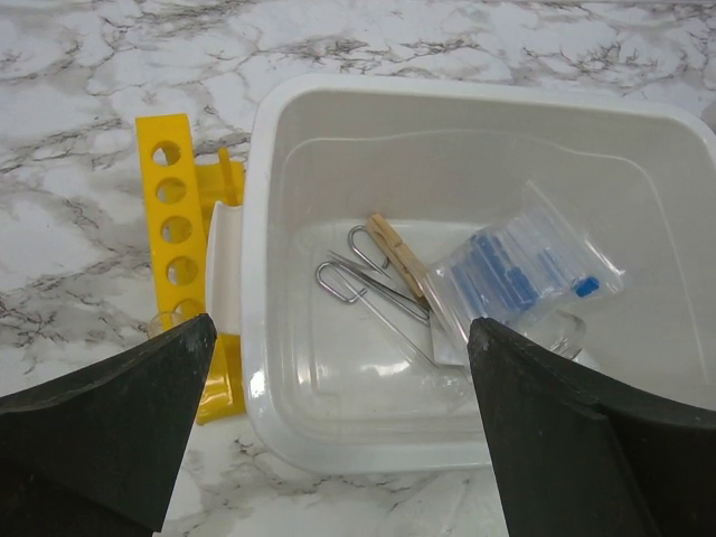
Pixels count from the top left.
Estimate how far from the lens the tan wooden stick seen at (397, 252) is. Answer in cm. Reply in plain English.
Answer: Approximately 41.4cm.
Estimate how far from the lens the surface at (350, 507) is. Answer in cm. Reply in plain English.
Answer: Approximately 36.0cm.
Estimate how far from the lens the yellow holed rack seen at (168, 213) is. Answer in cm. Reply in plain English.
Answer: Approximately 31.7cm.
Estimate how far from the lens the surface at (694, 209) is. Answer in cm. Reply in plain English.
Answer: Approximately 32.1cm.
Estimate how far from the lens the surface at (687, 27) is. Answer in cm. Reply in plain English.
Answer: Approximately 62.3cm.
Estimate how far from the lens the surface at (290, 139) is. Answer in cm. Reply in plain English.
Answer: Approximately 28.6cm.
If I'm looking through this camera, how far away is the surface at (208, 198)? Answer in cm. Reply in plain English.
Answer: About 40.5cm from the camera.
Verify: the surface at (258, 508) has smaller depth from the camera than the surface at (578, 36).
Answer: yes
